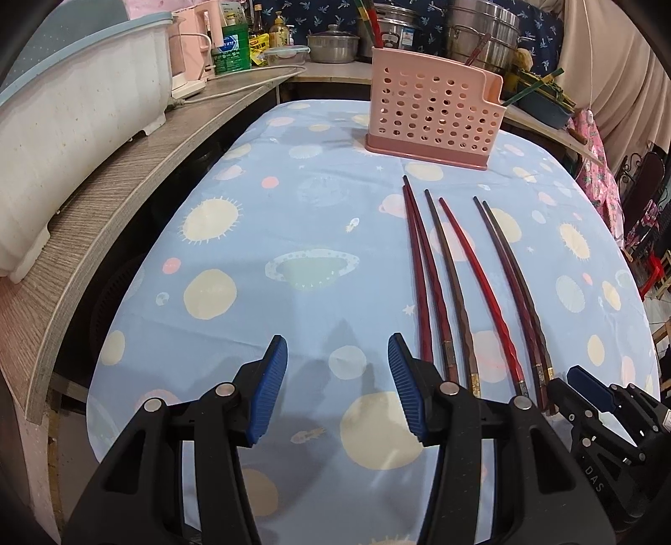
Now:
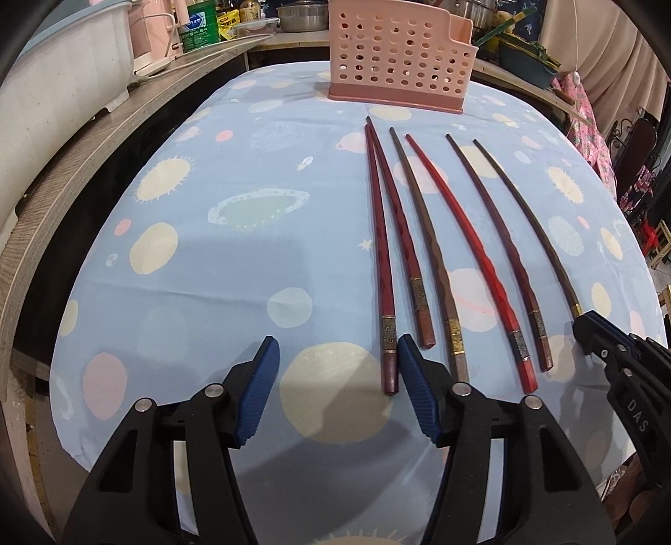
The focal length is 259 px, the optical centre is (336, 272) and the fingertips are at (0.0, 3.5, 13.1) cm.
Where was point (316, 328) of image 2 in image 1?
[369, 380]
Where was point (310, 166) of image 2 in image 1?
[357, 228]
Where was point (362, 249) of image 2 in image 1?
[406, 314]
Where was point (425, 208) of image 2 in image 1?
[456, 275]
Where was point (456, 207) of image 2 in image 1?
[480, 273]
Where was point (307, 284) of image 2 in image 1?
[359, 343]
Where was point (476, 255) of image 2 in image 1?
[494, 318]
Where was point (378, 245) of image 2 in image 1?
[420, 310]
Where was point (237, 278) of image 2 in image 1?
[298, 334]
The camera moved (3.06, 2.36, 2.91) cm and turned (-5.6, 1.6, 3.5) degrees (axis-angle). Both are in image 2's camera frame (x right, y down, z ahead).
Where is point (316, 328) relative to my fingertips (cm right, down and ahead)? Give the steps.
Match in image 1: (369, 380)
Lens distortion: too large to triangulate
Depth ≈ 13.0 cm
Right of the camera = (x - centre x) × depth / focal length = (316 - 336) × 13.0 / 259 = -1.0 cm
Down from the camera = (y - centre y) × depth / focal length = (328 - 272) × 13.0 / 259 = 2.8 cm
Offset = (right, down, depth) - fingertips = (-1.0, 2.8, 13.0) - (0.0, 3.5, 13.1) = (-1.0, -0.7, -0.1) cm
Is that point where the fingertips would close? yes
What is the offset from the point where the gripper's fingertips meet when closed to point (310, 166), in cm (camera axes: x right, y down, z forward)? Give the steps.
Match in image 1: (357, 228)
Lens distortion: small
Corrected for the turn = (357, 228) rotated by (5.6, -1.6, -3.5) degrees = (347, 201)
Shift in x = 347 - 310 = 37 px
Pixels from centre = 347 - 336 = 11 px
Depth = (focal length × move right - pixels from centre × move ahead) / shift = (259 × 3.06 - 11 × 2.91) / 37 = (792.54 - 32.01) / 37 = 760.53 / 37 = 20.6 cm
Right of the camera ≈ -2.2 cm
Down from the camera ≈ -9.0 cm
Offset = (right, down, depth) - fingertips = (-2.2, -9.0, 20.6) - (0.0, 3.5, 13.1) = (-2.2, -12.5, 7.5) cm
Is that point where the fingertips would close? no
